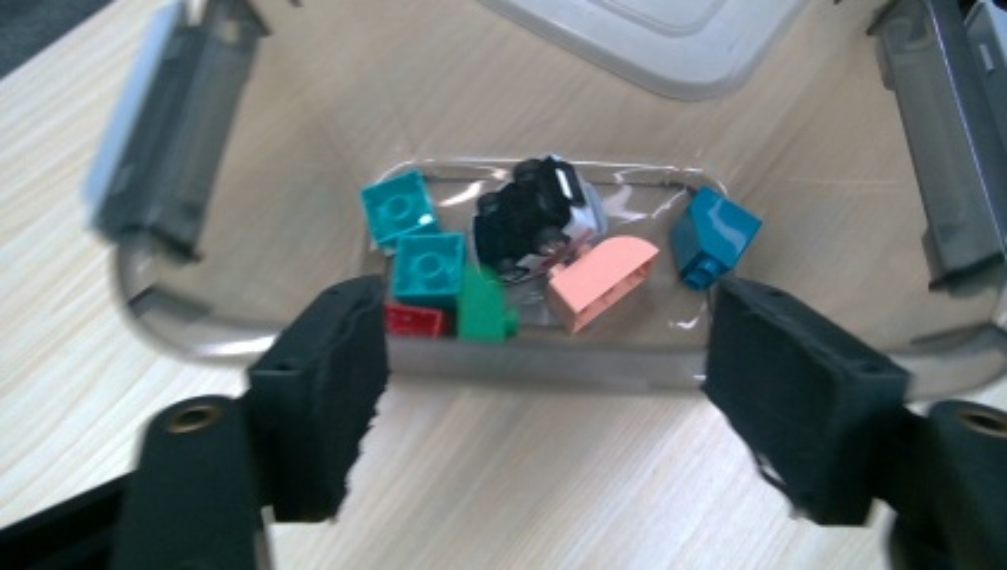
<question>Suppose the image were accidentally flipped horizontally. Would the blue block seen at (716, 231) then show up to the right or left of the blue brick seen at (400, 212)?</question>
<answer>left</answer>
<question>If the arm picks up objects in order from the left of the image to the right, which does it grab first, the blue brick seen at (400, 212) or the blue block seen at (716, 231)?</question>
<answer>the blue brick</answer>
